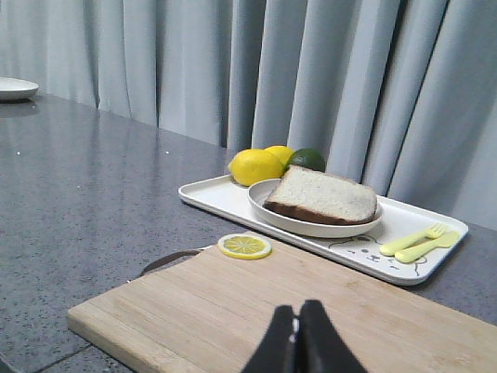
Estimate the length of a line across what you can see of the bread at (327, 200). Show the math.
True size ≈ 13.5 cm
Edges: (276, 187), (374, 212)
Size in the image = sqrt((374 - 276)^2 + (212 - 187)^2) = 101 px
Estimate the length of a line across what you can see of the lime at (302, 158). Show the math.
True size ≈ 5.8 cm
Edges: (290, 157), (324, 161)
Size in the image = sqrt((324 - 290)^2 + (161 - 157)^2) = 34 px
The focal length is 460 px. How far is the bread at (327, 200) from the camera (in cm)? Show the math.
Distance from the camera = focal length * true size / size in the image = 460 * 13.5 / 101 = 61.5 cm
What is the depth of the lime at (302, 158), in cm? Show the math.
Distance from the camera = focal length * true size / size in the image = 460 * 5.8 / 34 = 78.5 cm
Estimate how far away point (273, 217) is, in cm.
57.7
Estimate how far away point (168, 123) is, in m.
1.103
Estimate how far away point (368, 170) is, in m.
0.844
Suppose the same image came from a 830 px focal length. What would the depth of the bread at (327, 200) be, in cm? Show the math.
Distance from the camera = focal length * true size / size in the image = 830 * 13.5 / 101 = 110.9 cm
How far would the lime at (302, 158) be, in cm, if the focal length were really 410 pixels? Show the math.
Distance from the camera = focal length * true size / size in the image = 410 * 5.8 / 34 = 69.9 cm
